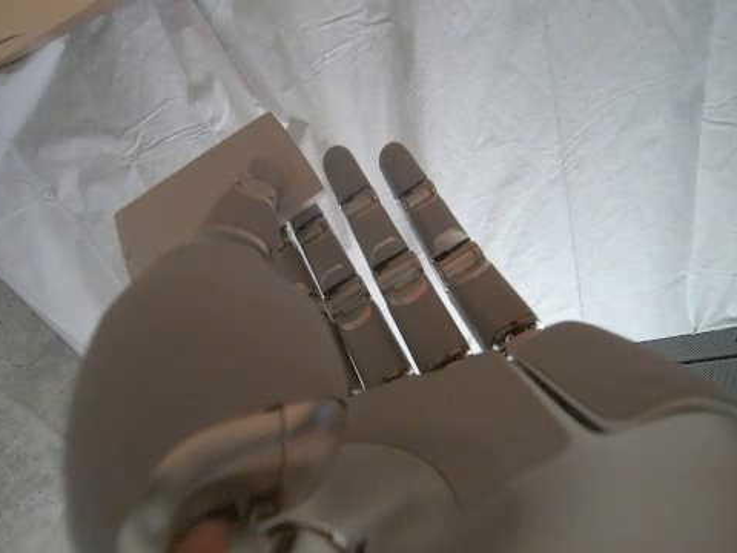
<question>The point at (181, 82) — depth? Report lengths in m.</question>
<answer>approximately 0.581 m</answer>
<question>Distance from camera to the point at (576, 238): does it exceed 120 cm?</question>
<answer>no</answer>
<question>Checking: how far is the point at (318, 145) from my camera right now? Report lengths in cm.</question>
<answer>approximately 61.9 cm</answer>
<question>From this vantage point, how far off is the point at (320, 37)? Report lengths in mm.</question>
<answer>approximately 552 mm</answer>
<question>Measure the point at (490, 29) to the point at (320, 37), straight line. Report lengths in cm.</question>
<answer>approximately 26.0 cm</answer>
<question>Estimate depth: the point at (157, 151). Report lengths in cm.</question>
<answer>approximately 62.4 cm</answer>
